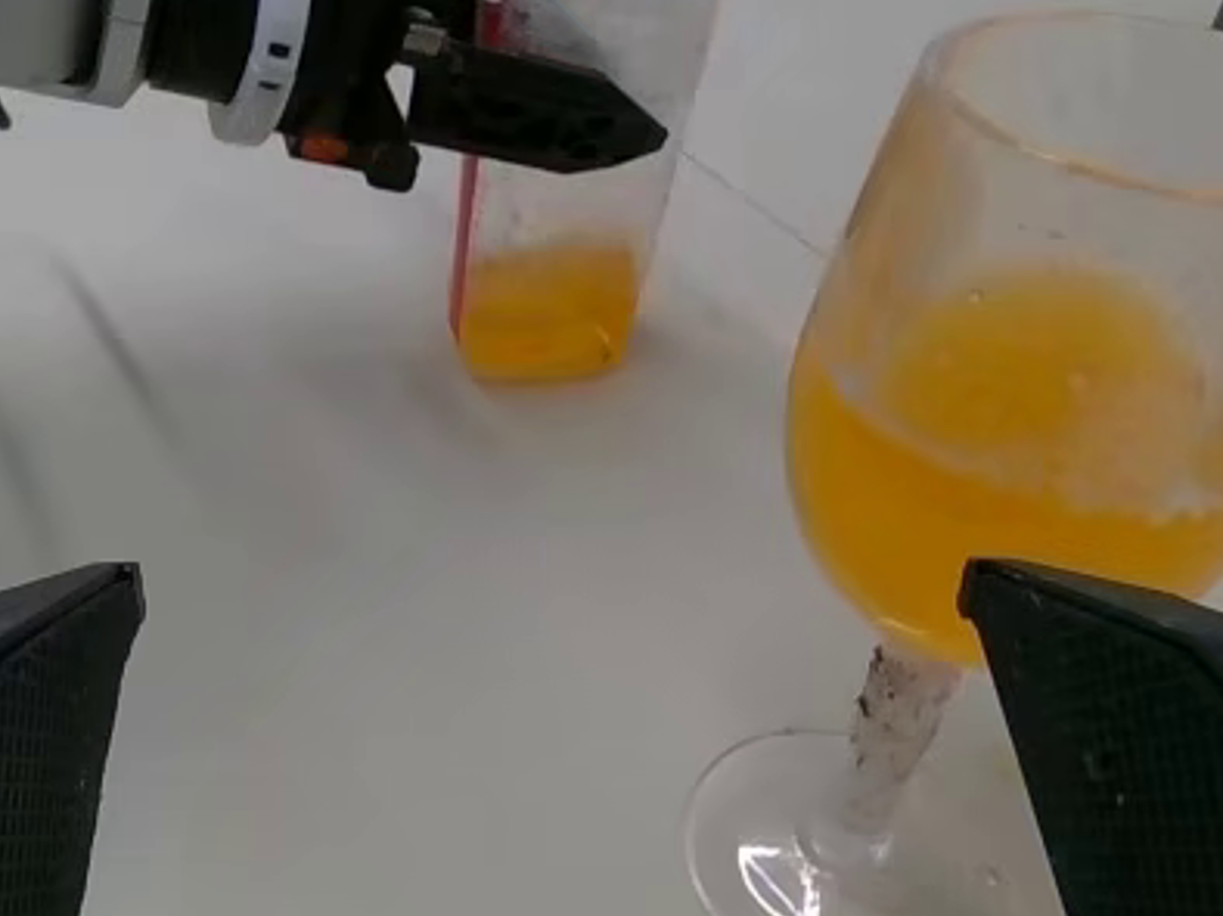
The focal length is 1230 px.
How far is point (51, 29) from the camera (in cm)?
27.6
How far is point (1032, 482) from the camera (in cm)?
15.7
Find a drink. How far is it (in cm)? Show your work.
Location: (1028, 423)
Edge pixels: (803, 517), (1206, 393)
Size in the image = √((1206 − 803)² + (517 − 393)²) = 422 px
Real size ≈ 5.6 cm
Distance from the camera = focal length × real size ÷ size in the image = 1230 × 5.6 ÷ 422 = 16.3 cm
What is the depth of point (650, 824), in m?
0.259
